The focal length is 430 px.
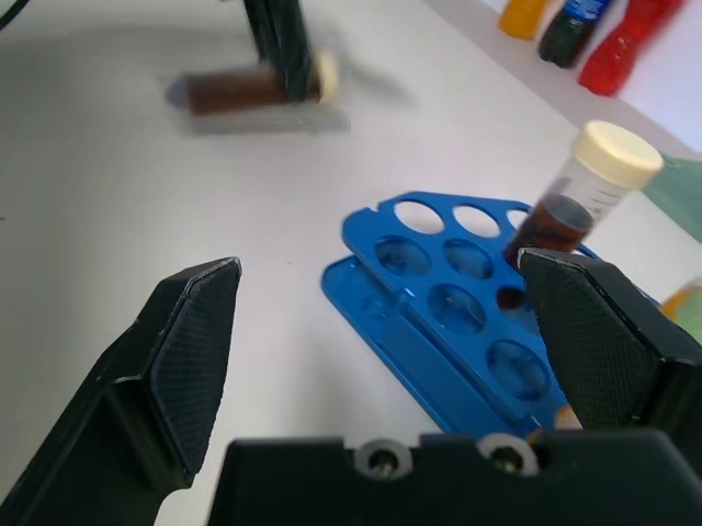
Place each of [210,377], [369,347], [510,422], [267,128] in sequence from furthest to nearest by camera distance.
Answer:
[267,128]
[369,347]
[510,422]
[210,377]

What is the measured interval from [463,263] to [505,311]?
0.03 meters

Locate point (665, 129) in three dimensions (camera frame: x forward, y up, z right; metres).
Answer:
(0.591, 0.179, 0.433)

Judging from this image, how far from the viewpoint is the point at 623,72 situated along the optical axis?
0.60m

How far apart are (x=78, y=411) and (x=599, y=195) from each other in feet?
0.64

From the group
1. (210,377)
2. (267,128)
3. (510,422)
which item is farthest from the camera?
(267,128)

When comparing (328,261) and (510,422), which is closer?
(510,422)

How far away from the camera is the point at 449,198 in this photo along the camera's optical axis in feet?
0.82

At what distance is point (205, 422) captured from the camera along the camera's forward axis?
0.08 meters

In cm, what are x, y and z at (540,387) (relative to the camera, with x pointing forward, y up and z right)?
(17.6, -5.1, 7.8)

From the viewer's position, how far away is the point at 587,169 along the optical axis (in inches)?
7.04

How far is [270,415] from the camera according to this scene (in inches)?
7.07

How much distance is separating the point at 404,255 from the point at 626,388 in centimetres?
15.5

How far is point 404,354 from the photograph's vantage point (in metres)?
0.20

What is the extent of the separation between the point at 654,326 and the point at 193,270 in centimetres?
8.0

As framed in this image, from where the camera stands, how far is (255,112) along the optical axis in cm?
32.7

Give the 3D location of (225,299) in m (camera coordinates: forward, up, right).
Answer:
(0.092, -0.008, -0.026)

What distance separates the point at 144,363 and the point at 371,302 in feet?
0.57

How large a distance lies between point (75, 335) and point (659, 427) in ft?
0.65

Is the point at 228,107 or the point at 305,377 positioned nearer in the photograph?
the point at 305,377

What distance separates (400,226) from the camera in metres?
0.22

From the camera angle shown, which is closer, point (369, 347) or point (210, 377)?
point (210, 377)

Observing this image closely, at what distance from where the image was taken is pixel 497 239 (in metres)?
0.24
